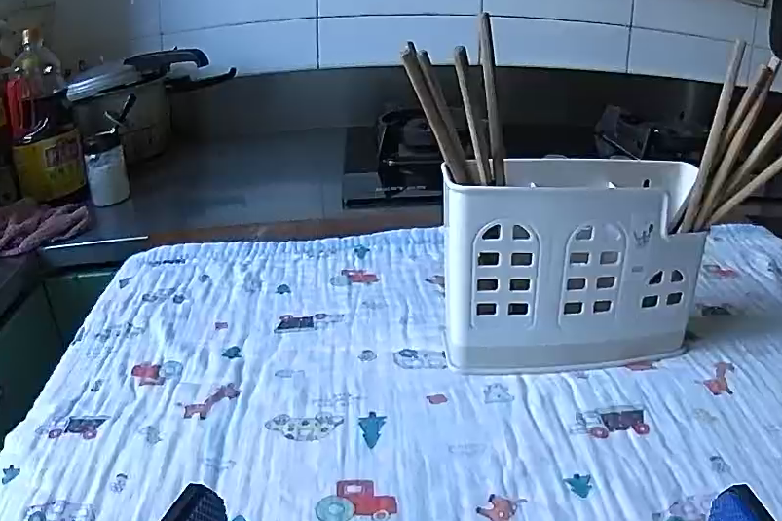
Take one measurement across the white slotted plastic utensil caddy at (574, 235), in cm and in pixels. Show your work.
Physical size ≈ 15.7 cm
Edge pixels: (572, 160), (578, 368)
Apparent size = √((578 − 572)² + (368 − 160)²) = 208 px
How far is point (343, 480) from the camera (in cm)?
34.3
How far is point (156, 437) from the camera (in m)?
0.361
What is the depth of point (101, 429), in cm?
36.0
